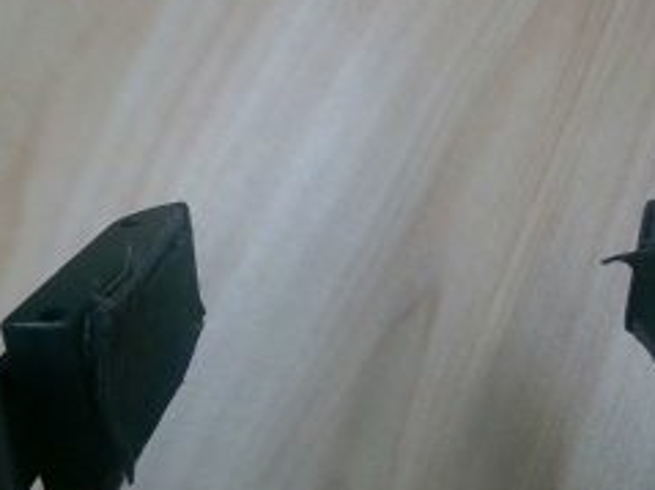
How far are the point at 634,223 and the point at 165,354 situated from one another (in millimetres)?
114

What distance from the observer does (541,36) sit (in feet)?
0.55

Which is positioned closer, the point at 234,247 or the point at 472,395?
the point at 472,395

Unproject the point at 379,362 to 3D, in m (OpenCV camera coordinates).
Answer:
(0.013, 0.028, 0.140)

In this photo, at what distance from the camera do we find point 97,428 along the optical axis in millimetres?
74

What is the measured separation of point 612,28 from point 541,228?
6.8cm

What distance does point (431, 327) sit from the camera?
14.1 cm

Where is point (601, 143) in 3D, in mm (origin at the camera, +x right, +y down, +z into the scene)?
(72, -27, 152)

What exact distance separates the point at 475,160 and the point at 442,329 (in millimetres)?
47

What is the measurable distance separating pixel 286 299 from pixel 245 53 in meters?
0.08

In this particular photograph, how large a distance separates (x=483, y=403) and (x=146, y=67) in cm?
14.2

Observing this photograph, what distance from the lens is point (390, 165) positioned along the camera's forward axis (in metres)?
0.16

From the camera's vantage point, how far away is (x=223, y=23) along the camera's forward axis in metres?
0.19

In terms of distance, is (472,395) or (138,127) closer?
(472,395)

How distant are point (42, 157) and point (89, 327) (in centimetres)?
12.9

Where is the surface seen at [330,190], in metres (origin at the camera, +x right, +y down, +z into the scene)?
(0.001, -0.015, 0.161)

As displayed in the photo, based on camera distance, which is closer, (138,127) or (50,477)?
(50,477)

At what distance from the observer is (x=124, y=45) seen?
7.70 inches

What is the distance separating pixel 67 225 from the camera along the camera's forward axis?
0.564 feet

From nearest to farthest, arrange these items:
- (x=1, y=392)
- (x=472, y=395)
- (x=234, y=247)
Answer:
1. (x=1, y=392)
2. (x=472, y=395)
3. (x=234, y=247)

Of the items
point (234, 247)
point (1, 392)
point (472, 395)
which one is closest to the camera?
point (1, 392)

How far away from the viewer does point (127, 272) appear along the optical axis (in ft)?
0.27

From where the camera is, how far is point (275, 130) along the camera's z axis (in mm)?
172
